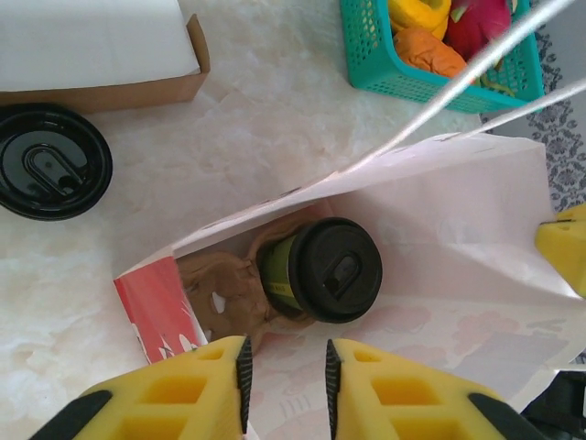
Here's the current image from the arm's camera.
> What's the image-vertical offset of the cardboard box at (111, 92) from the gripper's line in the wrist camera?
39 mm up
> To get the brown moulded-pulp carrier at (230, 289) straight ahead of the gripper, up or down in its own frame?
Down
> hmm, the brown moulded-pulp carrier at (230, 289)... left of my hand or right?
Left
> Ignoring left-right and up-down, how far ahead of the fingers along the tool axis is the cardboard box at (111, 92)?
247 mm
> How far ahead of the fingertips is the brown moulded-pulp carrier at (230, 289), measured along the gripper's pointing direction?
206 mm
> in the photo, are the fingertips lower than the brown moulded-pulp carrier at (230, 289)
Yes
